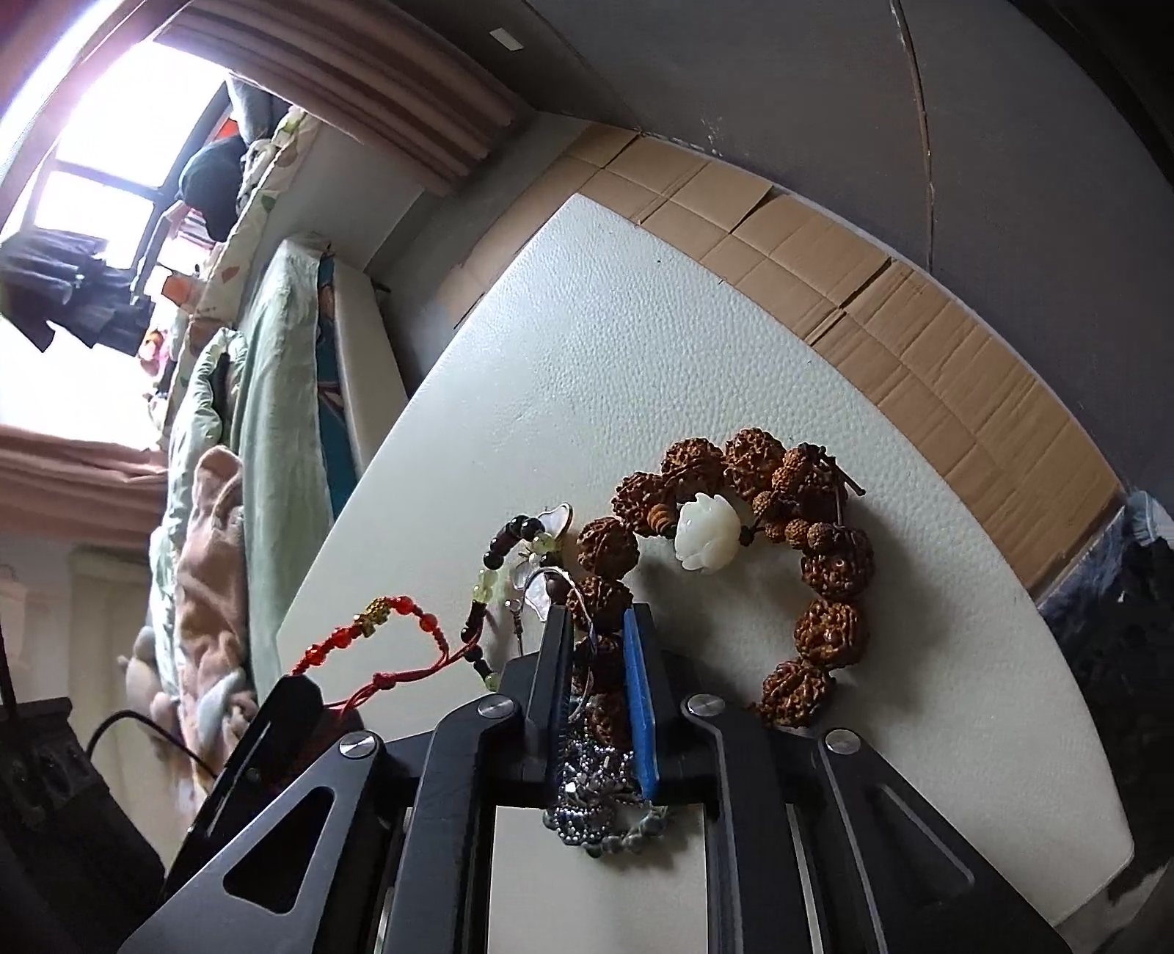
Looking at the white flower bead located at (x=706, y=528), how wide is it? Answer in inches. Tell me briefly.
Looks like 0.6 in.
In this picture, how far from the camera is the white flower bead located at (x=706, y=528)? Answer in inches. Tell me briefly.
Around 4.1 in.
